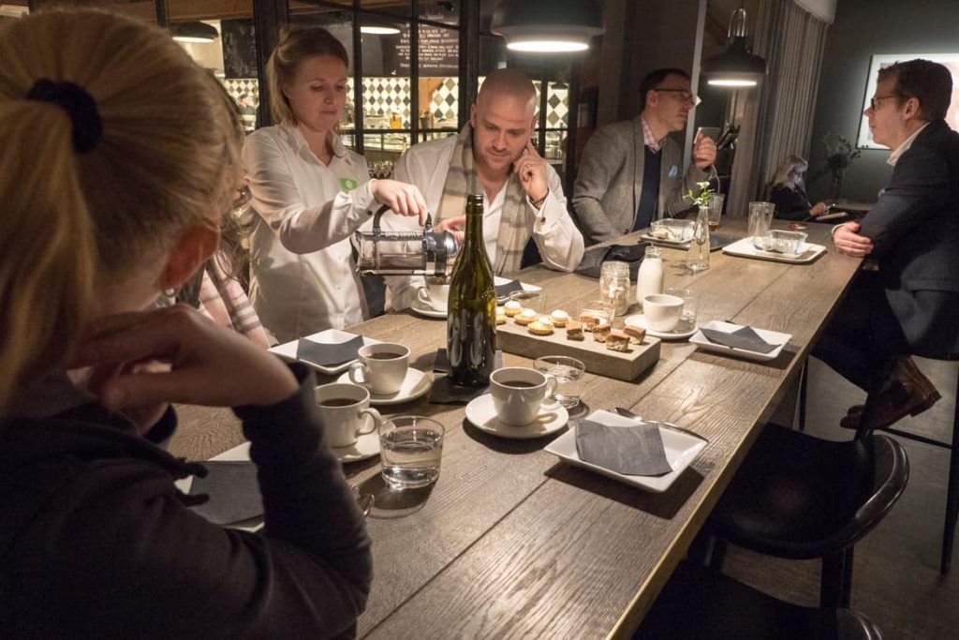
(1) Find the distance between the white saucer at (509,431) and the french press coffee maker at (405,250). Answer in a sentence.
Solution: Going straight from the white saucer at (509,431) to the french press coffee maker at (405,250) covers 0.40 meters.
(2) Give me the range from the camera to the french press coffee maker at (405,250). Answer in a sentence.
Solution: The french press coffee maker at (405,250) lies at roughly 1.46 meters from the camera.
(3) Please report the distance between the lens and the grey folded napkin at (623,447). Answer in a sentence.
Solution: The image puts the grey folded napkin at (623,447) at a depth of 1.16 meters.
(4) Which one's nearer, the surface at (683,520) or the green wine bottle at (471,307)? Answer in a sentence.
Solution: Of the surface at (683,520) and the green wine bottle at (471,307), nearest the camera position is the surface at (683,520).
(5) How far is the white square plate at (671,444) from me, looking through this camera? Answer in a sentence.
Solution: The image puts the white square plate at (671,444) at a depth of 1.18 meters.
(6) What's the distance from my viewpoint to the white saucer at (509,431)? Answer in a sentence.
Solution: From the viewpoint of this photo, the white saucer at (509,431) is 1.22 meters away.
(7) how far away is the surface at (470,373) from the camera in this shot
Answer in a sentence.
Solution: From where the picture was taken, the surface at (470,373) is about 1.39 meters away.
